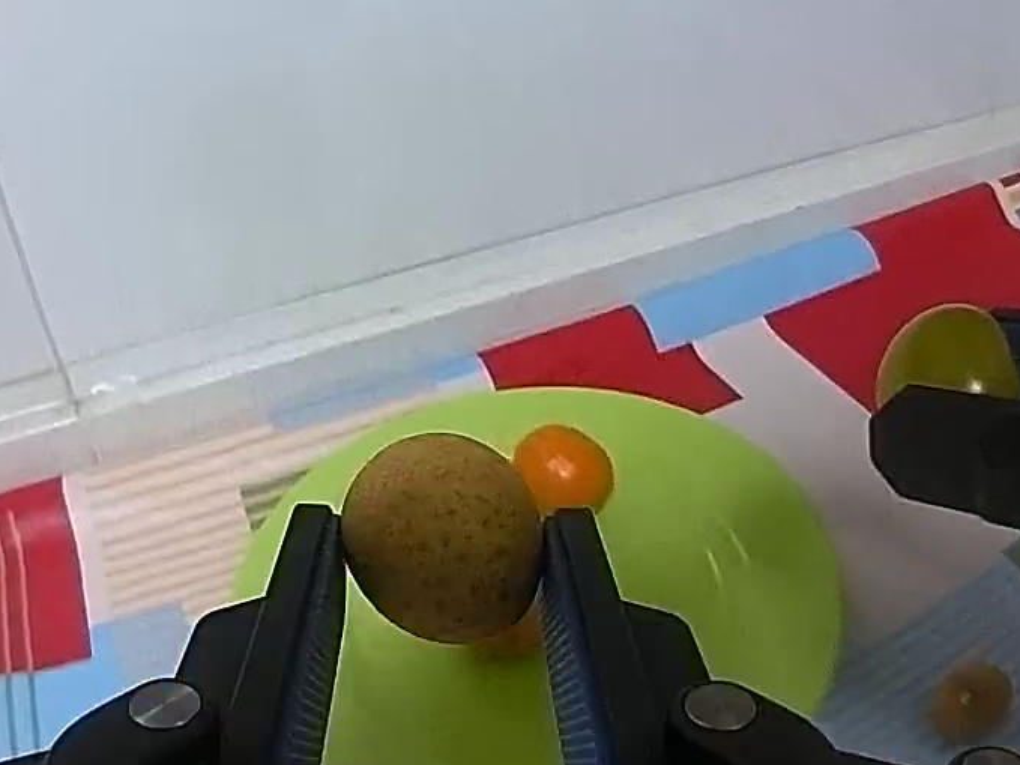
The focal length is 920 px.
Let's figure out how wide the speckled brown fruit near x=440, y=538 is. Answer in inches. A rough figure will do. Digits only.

1

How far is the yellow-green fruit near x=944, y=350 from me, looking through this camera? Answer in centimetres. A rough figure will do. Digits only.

14

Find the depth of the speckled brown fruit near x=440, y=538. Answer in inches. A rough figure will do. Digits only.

4

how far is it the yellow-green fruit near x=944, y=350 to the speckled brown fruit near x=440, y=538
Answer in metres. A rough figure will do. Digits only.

0.09

